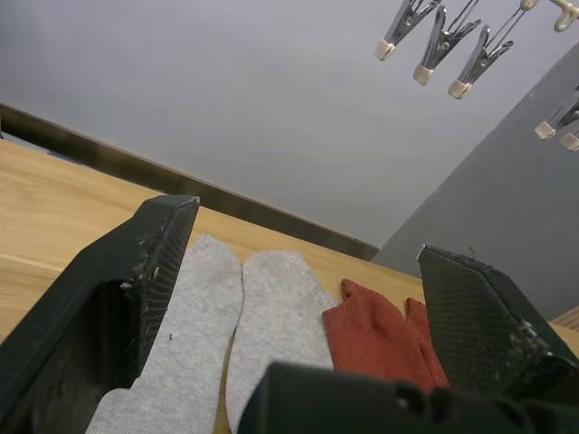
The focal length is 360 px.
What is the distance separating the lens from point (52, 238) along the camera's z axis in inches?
10.68

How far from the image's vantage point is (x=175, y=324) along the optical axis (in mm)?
236

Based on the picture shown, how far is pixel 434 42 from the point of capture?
27.6cm

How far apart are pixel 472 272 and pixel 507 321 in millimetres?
15

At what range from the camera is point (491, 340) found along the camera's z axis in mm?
70

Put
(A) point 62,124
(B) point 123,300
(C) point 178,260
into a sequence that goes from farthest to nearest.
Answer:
1. (A) point 62,124
2. (C) point 178,260
3. (B) point 123,300

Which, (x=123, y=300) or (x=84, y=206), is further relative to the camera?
(x=84, y=206)

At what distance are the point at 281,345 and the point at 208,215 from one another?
14.4cm

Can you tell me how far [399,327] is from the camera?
0.892 ft

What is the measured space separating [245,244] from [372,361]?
14.0cm

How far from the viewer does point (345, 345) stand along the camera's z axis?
0.839 ft

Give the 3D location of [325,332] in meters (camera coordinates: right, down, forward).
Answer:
(0.027, 0.085, 0.261)

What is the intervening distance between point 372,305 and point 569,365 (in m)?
0.233

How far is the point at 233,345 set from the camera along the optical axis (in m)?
0.233

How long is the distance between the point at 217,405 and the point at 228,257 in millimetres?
115

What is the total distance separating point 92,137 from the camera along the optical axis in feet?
3.226

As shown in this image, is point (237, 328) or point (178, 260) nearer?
point (178, 260)

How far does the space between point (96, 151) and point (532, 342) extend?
114.0 cm

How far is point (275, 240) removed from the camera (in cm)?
32.5

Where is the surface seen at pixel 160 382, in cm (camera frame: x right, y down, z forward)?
(-7.5, 9.7, 20.7)

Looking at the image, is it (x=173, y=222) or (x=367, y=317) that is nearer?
(x=173, y=222)

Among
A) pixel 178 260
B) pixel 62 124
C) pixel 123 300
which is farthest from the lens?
pixel 62 124

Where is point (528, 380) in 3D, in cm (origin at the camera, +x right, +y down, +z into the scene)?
(4.3, 2.9, 6.2)
